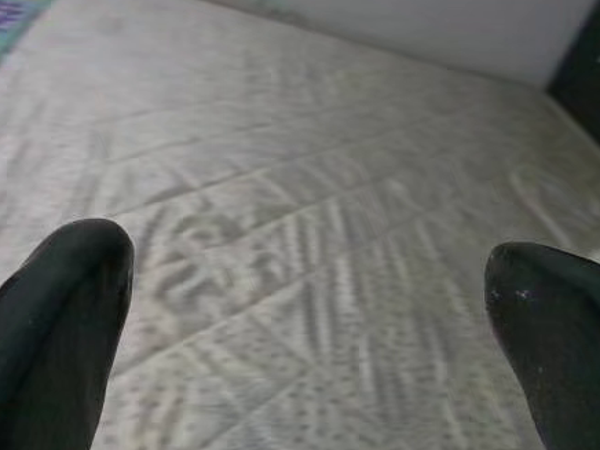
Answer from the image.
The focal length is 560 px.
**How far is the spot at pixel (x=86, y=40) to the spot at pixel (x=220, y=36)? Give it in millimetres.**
299

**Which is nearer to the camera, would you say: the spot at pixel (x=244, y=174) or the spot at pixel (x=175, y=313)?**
spot at pixel (x=175, y=313)

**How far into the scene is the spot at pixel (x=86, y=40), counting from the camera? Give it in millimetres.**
974

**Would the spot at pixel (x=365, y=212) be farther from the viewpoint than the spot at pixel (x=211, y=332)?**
yes

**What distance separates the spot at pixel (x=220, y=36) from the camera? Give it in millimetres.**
1172

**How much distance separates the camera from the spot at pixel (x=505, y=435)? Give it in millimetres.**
560

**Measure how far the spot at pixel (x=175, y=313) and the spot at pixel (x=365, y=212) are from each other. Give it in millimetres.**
346

